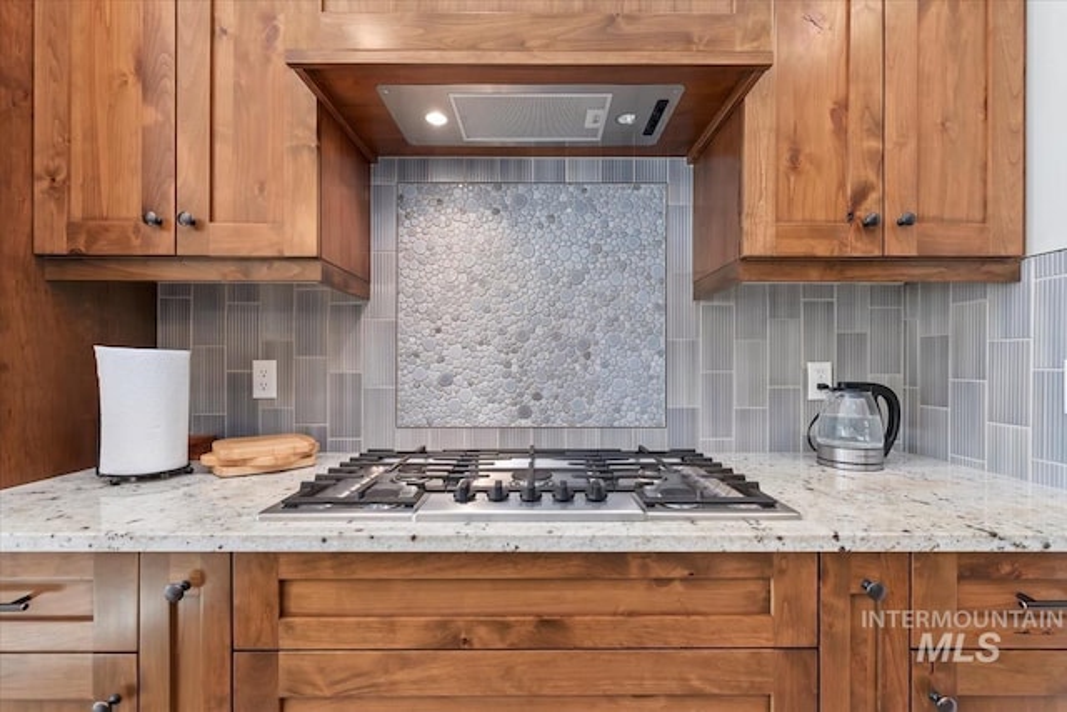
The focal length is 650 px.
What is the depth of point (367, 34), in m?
1.22
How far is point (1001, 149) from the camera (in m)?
1.34
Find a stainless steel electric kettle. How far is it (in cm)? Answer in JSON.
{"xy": [856, 426], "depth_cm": 151.5}
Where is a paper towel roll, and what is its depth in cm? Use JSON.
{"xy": [142, 411], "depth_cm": 134.0}
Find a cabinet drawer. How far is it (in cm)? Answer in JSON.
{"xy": [524, 599], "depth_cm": 105.2}
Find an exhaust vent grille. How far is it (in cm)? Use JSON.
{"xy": [532, 114], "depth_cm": 142.6}
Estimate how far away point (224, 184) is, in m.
1.33
